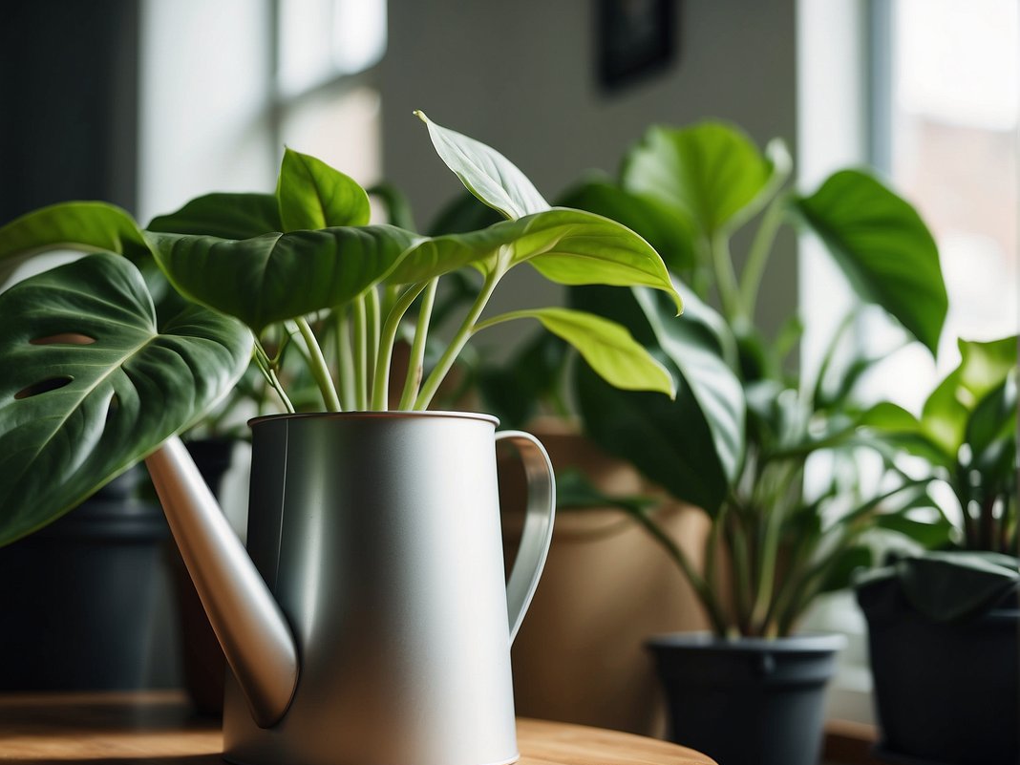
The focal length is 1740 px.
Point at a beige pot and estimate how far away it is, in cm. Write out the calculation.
Location: (599, 599)
Opposite edges: (591, 444), (603, 727)
Span in pixels = √((603 − 591)² + (727 − 444)²) = 283 px
True span ≈ 22.9 cm
Depth = focal length × true span / span in pixels = 1740 × 22.9 / 283 = 140.8 cm
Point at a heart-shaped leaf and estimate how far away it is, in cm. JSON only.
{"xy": [74, 393], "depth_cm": 82.8}
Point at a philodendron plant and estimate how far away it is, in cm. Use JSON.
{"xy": [230, 316], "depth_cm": 82.2}
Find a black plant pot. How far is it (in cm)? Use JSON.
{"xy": [67, 600], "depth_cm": 138.1}
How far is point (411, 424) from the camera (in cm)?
93.7
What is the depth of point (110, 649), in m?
1.41
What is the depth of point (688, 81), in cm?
181.4
